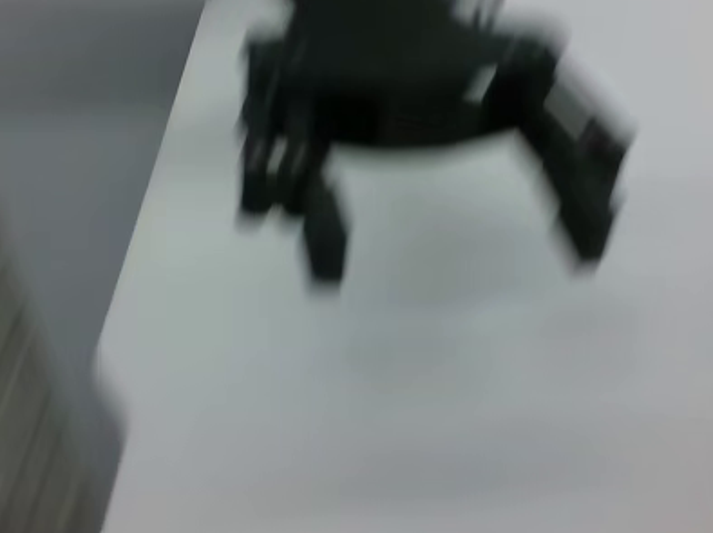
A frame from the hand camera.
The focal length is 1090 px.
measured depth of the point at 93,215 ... 922 mm
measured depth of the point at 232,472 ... 416 mm
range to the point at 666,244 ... 492 mm
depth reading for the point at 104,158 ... 891 mm
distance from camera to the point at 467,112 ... 364 mm
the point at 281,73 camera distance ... 345 mm
